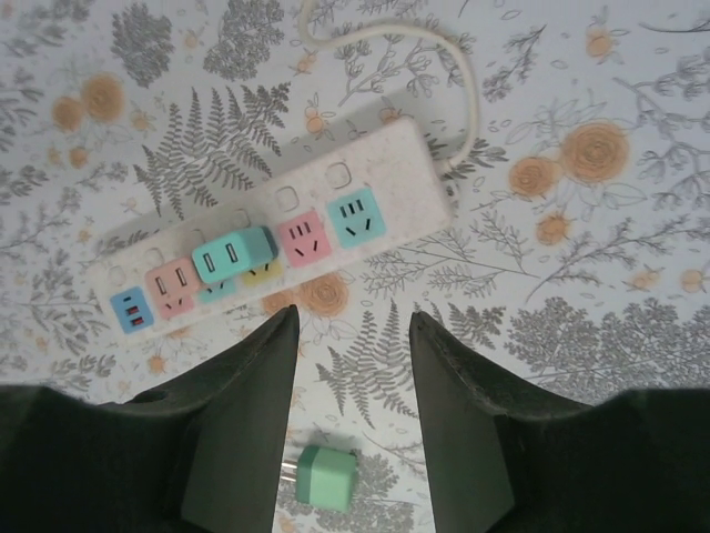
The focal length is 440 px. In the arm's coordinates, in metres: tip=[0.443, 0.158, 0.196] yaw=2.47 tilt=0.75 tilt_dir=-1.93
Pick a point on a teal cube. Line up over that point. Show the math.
Teal cube: pixel (242, 250)
Spot straight below the gripper: (423, 253)
Offset right in the image ≈ -0.104 m
Offset up in the image ≈ 0.007 m
Image right, in the arm's axes = (cos(yaw), sin(yaw)) = (cos(2.47), sin(2.47)) = (-0.783, 0.622)
Image up, in the arm's axes = (-sin(yaw), cos(yaw)) = (-0.622, -0.783)
Move = offset right * image right + offset up * image up = -0.104 * (-0.783, 0.622) + 0.007 * (-0.622, -0.783) = (0.077, -0.070) m
New position = tip + move = (0.443, 0.158) + (0.077, -0.070) = (0.520, 0.088) m
Distance to move = sqrt(0.077^2 + (-0.070)^2) = 0.104 m
Already lined up (within 0.02 m)? 0.104 >= 0.02, so no
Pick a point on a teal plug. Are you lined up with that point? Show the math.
Teal plug: pixel (324, 474)
Spot straight below the gripper: (423, 253)
Offset right in the image ≈ -0.070 m
Offset up in the image ≈ -0.179 m
Image right, in the arm's axes = (cos(yaw), sin(yaw)) = (cos(2.47), sin(2.47)) = (-0.783, 0.622)
Image up, in the arm's axes = (-sin(yaw), cos(yaw)) = (-0.622, -0.783)
Move = offset right * image right + offset up * image up = -0.070 * (-0.783, 0.622) + (-0.179) * (-0.622, -0.783) = (0.166, 0.097) m
New position = tip + move = (0.443, 0.158) + (0.166, 0.097) = (0.609, 0.255) m
Distance to move = sqrt(0.166^2 + 0.097^2) = 0.192 m
Lined up (within 0.02 m)? 0.192 >= 0.02, so no
